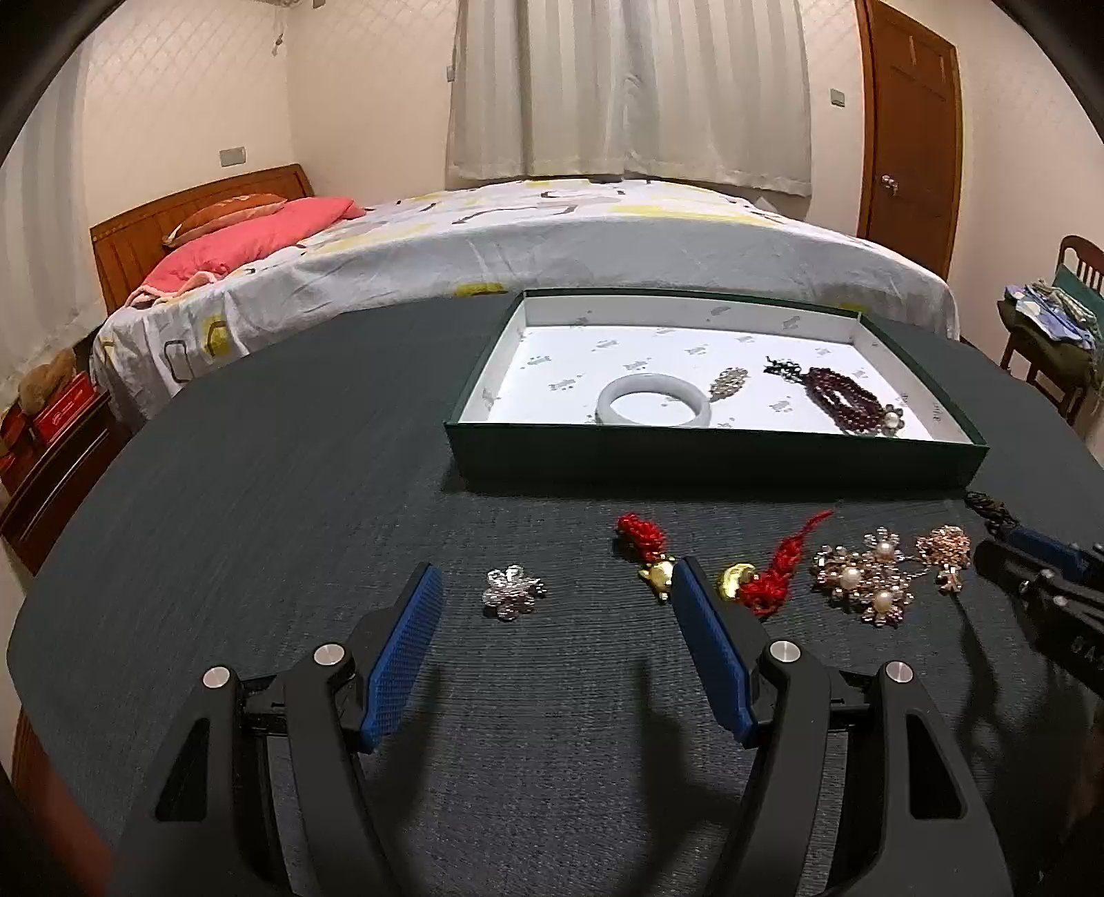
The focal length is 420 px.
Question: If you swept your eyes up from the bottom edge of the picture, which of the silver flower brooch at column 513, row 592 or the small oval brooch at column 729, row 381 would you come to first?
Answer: the silver flower brooch

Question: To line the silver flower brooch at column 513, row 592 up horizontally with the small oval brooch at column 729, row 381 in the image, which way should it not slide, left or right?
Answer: left

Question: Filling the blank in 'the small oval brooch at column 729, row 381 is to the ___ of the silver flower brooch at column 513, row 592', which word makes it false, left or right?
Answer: left

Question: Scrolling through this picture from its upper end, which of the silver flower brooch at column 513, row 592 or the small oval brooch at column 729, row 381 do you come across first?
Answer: the small oval brooch

